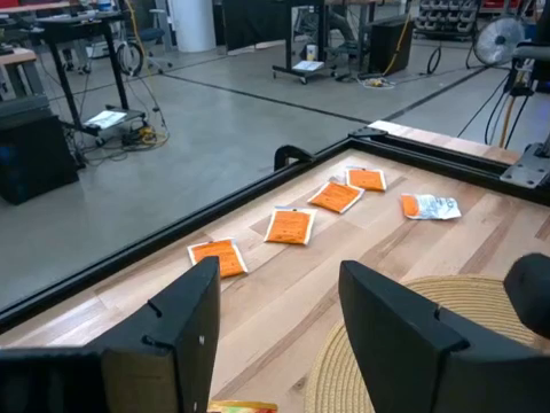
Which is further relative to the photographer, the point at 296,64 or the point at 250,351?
the point at 296,64

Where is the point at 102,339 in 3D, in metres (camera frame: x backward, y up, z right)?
(-0.059, -0.022, -0.029)

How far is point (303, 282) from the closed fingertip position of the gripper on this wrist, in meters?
0.359

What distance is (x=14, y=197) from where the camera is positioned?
229.1 cm

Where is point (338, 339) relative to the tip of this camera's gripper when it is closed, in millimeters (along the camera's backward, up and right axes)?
(-277, -117, 62)

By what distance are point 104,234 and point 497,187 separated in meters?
1.879

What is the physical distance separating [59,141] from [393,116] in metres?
2.639

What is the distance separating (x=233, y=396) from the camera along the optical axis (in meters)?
0.336

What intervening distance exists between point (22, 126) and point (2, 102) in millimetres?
332

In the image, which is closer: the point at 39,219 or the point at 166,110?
the point at 39,219

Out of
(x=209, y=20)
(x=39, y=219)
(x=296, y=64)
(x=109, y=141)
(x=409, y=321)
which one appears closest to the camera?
(x=409, y=321)

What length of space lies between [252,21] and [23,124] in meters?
4.118

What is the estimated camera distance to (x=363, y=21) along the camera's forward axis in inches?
169.56

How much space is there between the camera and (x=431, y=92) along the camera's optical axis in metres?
3.760

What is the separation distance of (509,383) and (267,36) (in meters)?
6.142

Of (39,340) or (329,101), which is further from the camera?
(329,101)

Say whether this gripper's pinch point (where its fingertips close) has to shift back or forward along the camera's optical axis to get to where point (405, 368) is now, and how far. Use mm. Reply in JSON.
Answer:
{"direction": "back", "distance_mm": 37}

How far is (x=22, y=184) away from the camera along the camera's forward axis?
2305 mm

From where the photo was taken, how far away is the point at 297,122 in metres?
3.238

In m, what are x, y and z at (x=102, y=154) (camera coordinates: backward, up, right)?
(-2.899, 0.420, -1.389)

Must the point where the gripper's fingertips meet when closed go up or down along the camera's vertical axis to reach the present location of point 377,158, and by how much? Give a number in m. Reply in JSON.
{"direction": "up", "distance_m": 0.113}

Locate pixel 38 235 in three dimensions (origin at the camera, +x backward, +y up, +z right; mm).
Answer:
(-1993, -164, -1332)

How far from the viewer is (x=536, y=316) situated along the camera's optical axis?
18.0cm

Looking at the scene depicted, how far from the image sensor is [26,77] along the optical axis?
2431 mm

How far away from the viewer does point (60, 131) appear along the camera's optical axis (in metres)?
2.378

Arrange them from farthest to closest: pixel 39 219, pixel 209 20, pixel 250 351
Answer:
pixel 209 20 > pixel 39 219 > pixel 250 351

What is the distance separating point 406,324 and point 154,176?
261.7 centimetres
